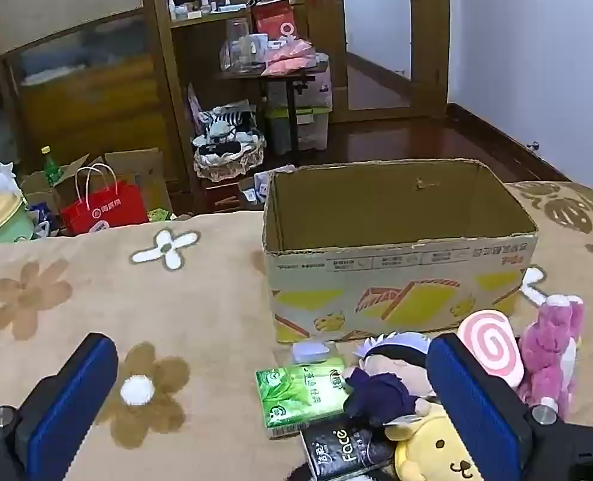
Query: Which lies at the greater depth: the spot at pixel (53, 256) or the dark-haired doll at (389, 379)?
Result: The spot at pixel (53, 256)
Query: Which is nearer to us in this shot, the green tissue pack at (299, 394) or the spot at pixel (503, 35)?
Result: The green tissue pack at (299, 394)
Query: Which of the two, the black packet at (347, 445) or the spot at pixel (580, 221), is further from the camera?
Result: The spot at pixel (580, 221)
